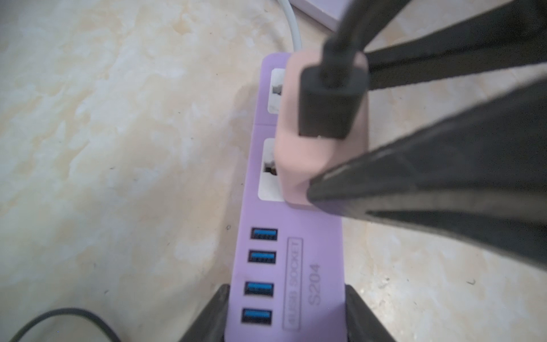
Input: Depth-wise, which is further back, the spot at (56, 331) or the spot at (399, 74)?
Output: spot at (56, 331)
Input: Depth-wise, which is further back, the spot at (491, 297) or the spot at (314, 12)?
Output: spot at (314, 12)
Input: Depth-wise, which is further back, the spot at (396, 119) or the spot at (155, 148)?
Output: spot at (396, 119)
Input: How much distance separates the camera from the spot at (204, 199), in millimeters? Just the number.
Output: 114
